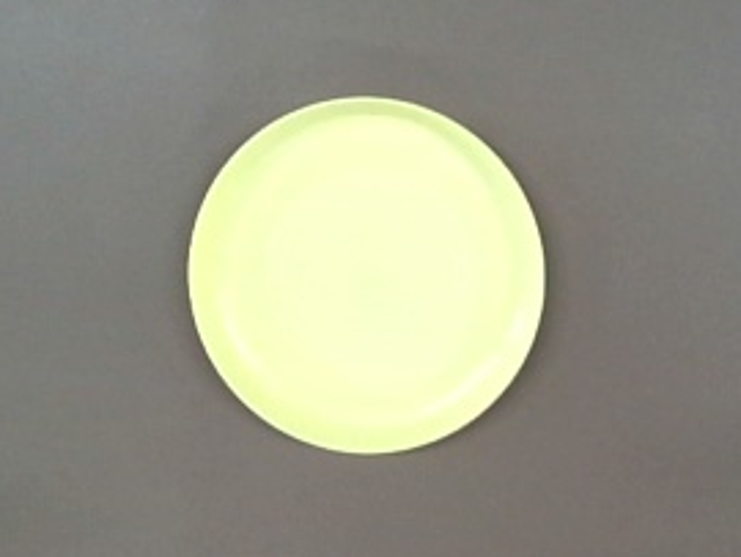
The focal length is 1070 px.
What's the distance to the yellow plate from the camera position?
Options: 31cm | 56cm | 104cm | 191cm
=> 56cm
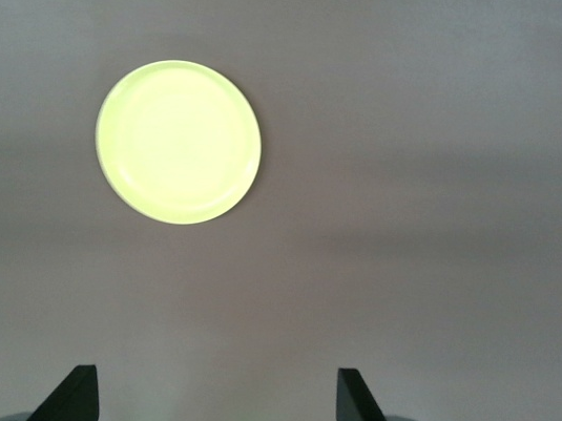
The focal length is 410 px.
What's the distance to the yellow plate from the camera position?
Options: 97cm | 47cm
=> 47cm
